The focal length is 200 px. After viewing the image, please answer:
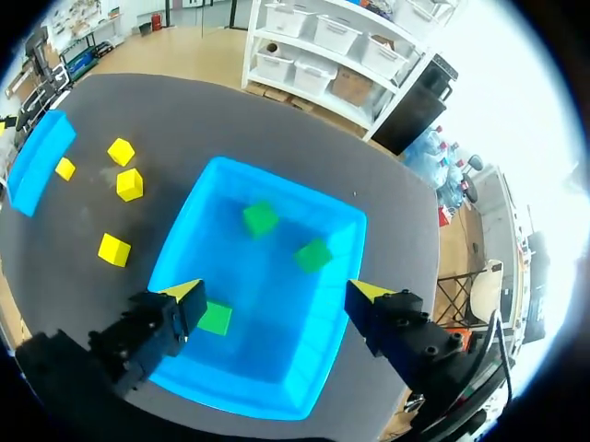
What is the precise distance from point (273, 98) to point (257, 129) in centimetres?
130.3

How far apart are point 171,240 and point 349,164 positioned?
0.927 feet

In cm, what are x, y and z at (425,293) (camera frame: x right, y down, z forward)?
(24.8, 13.7, 25.3)

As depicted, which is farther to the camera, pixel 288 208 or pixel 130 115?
pixel 130 115

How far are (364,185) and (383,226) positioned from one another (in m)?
0.074

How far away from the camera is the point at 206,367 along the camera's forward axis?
0.522ft

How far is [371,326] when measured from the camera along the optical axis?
7.1 centimetres

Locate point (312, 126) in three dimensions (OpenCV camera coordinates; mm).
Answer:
(53, -159, 321)

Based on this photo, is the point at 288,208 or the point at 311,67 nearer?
the point at 288,208

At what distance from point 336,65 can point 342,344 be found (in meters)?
1.593

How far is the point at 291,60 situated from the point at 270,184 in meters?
1.357

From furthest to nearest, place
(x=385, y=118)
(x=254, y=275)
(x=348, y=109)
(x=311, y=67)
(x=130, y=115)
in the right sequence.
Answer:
(x=348, y=109) > (x=385, y=118) > (x=311, y=67) > (x=130, y=115) > (x=254, y=275)

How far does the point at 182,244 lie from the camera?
6.63 inches

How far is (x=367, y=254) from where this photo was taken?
10.05 inches

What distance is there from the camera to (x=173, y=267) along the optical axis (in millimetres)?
162

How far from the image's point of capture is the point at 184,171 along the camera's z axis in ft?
0.798

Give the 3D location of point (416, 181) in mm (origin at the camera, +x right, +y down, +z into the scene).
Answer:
(280, -70, 338)

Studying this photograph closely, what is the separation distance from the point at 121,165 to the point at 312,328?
1.166 feet

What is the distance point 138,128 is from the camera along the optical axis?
25.2cm

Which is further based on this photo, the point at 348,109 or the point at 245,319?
the point at 348,109

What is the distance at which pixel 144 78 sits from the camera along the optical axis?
30.1 centimetres

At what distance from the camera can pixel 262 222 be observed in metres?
0.204

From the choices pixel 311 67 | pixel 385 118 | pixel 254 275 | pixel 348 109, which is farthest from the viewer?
pixel 348 109
